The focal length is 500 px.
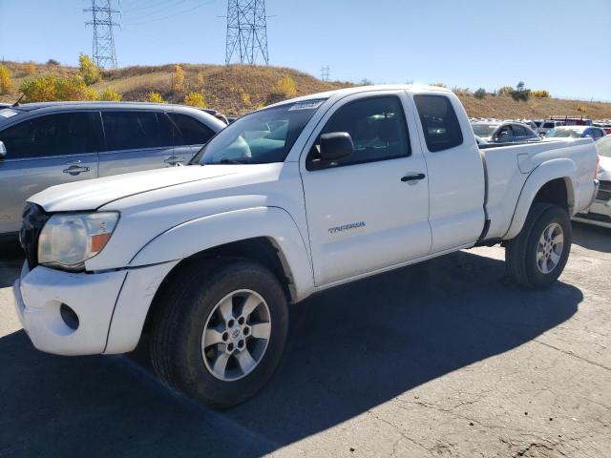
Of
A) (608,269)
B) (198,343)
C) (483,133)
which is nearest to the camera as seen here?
(198,343)

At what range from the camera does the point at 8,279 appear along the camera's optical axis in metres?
5.31

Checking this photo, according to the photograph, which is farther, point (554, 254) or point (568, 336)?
point (554, 254)

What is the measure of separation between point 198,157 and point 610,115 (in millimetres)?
80034

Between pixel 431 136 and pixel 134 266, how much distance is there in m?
2.63

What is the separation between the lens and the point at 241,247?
3236 millimetres

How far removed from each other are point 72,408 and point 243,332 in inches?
43.9

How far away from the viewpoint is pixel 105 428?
2783 mm

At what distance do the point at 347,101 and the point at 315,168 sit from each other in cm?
69

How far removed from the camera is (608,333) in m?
4.09

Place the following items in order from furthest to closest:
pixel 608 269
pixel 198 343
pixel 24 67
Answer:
pixel 24 67
pixel 608 269
pixel 198 343

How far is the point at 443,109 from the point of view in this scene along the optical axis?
434cm

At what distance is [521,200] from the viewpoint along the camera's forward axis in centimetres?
466

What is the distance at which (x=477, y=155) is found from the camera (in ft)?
14.2

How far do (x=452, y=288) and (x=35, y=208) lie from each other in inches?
152

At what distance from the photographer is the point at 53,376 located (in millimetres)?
3365

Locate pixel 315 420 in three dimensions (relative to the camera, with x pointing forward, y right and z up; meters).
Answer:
(2.87, 0.06, -1.10)

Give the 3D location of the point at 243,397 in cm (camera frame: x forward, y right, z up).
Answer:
(301, -37, -102)

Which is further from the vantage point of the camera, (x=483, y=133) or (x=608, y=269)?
(x=483, y=133)

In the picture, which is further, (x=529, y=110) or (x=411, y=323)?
(x=529, y=110)

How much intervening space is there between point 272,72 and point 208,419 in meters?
59.8

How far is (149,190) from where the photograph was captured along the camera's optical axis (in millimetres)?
2873

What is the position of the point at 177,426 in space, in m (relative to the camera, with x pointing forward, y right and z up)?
(2.80, -0.72, -1.11)
